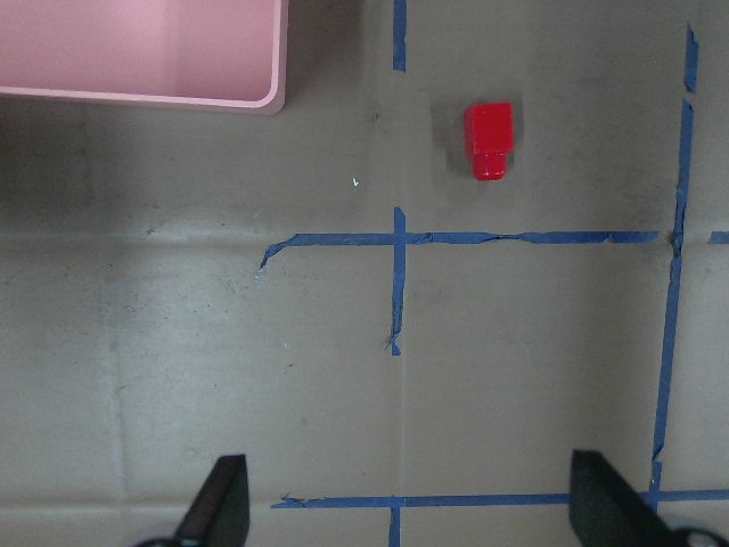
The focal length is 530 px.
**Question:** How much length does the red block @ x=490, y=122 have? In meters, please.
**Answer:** 0.059

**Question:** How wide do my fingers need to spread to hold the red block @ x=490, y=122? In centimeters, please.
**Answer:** 3.6

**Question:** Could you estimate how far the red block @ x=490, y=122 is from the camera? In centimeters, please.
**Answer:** 40.4

